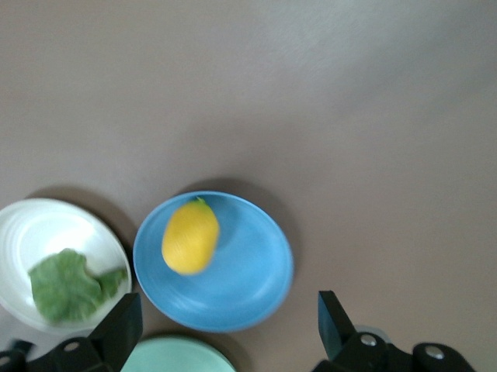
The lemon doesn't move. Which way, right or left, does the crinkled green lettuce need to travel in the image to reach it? right
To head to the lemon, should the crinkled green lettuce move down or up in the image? up
